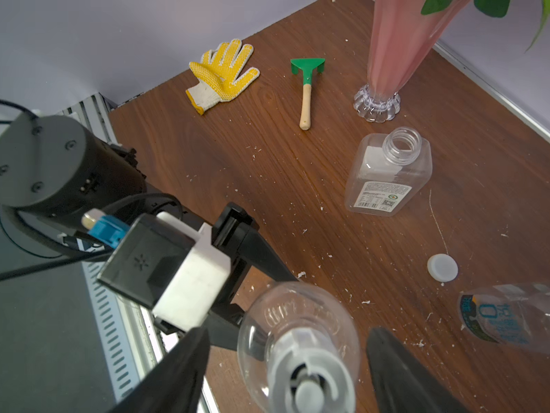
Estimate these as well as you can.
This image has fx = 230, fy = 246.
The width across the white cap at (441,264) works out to 5 cm.
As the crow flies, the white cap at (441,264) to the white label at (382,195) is 15 cm.
